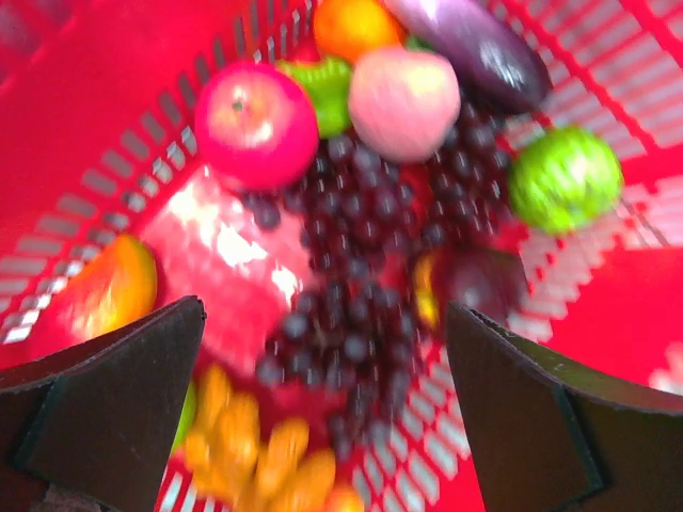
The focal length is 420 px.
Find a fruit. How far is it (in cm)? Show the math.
Location: (566, 178)
Edge pixels: (536, 140), (590, 221)
Size in pixels = sqrt((590 - 536)^2 + (221 - 140)^2) = 97 px
Physical size: about 6.8 cm
Depth = focal length * physical size / size in pixels = 420 * 6.8 / 97 = 29.4 cm
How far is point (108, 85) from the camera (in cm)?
18.9
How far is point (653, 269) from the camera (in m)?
0.23
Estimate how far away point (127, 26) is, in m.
0.17
